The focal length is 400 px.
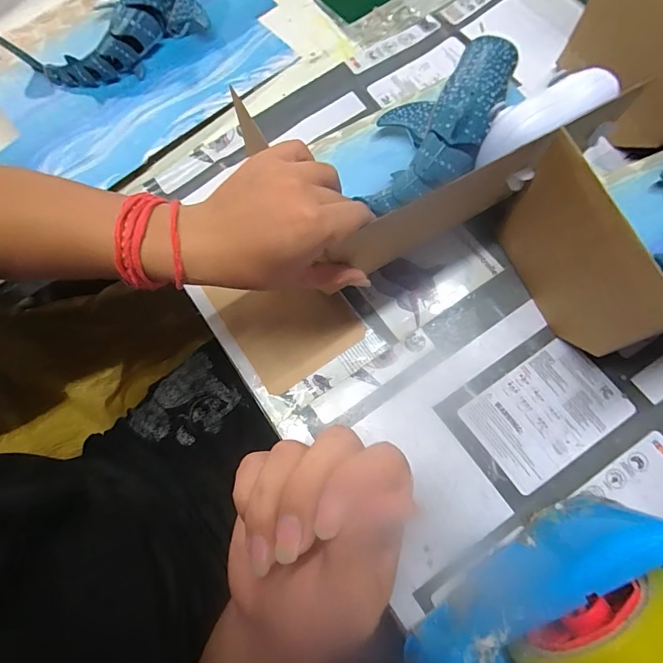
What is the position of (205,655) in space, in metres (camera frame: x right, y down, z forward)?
(-0.078, 0.201, 0.226)

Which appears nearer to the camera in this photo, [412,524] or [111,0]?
[412,524]

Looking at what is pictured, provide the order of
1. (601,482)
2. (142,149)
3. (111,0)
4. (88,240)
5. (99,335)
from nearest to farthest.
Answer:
(88,240) → (601,482) → (142,149) → (111,0) → (99,335)

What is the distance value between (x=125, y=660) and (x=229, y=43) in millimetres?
639

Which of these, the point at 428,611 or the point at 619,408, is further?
the point at 619,408

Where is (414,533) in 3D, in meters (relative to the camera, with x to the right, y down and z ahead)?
(0.069, 0.174, 0.326)

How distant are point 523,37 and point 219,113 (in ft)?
1.26

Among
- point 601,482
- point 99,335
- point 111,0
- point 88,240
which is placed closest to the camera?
point 88,240

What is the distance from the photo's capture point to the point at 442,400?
0.36 metres

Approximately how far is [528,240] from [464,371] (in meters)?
0.13

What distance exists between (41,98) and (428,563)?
0.65m

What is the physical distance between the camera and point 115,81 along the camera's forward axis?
0.49m

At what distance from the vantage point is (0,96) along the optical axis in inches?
19.59

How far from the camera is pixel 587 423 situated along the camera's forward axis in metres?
0.35

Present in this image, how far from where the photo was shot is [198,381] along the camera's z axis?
54.2 cm

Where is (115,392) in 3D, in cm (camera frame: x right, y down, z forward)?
(-42.8, 12.6, 76.2)

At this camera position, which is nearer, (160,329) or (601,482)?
(601,482)

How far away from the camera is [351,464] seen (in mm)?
149

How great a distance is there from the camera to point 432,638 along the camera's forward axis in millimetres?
274

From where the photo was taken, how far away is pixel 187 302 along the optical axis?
2.836 feet

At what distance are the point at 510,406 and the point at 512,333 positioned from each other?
0.235ft

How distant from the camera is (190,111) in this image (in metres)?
0.47

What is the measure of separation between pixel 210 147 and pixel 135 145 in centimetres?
8.3
